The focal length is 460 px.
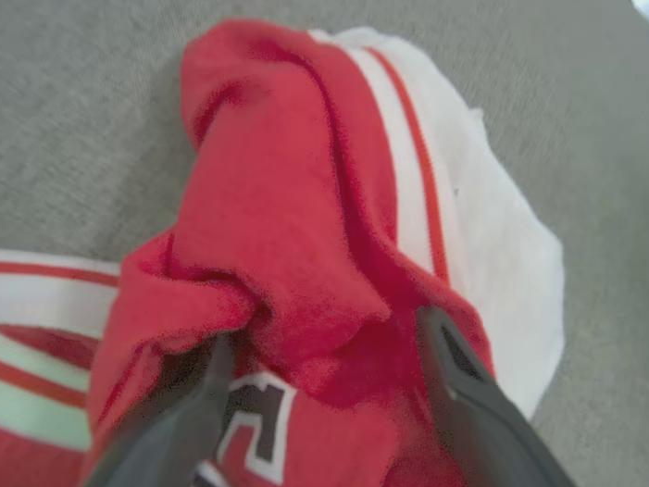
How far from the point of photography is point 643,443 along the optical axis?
0.19 metres

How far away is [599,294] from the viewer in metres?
0.20

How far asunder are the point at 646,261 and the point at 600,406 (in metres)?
0.09

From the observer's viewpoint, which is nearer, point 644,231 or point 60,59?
point 60,59

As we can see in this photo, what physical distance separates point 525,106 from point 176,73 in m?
0.17

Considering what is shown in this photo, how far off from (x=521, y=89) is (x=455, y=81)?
0.145 ft

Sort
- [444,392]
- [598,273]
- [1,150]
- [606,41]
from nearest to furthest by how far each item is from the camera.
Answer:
[444,392] < [1,150] < [598,273] < [606,41]

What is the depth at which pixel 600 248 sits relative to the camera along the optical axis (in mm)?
214

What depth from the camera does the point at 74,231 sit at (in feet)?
0.42

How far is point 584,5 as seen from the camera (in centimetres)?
30.2

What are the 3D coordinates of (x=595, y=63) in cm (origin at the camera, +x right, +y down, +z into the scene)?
(16.9, -11.2, 27.8)

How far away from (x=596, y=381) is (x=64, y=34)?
24.3cm

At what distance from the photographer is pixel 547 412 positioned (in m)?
0.17

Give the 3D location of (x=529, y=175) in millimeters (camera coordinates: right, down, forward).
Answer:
(94, -31, 208)

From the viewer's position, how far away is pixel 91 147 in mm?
141

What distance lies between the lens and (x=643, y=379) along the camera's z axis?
0.20 metres

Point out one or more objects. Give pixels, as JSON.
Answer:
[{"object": "garment", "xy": [298, 205]}]

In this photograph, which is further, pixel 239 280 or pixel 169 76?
pixel 169 76
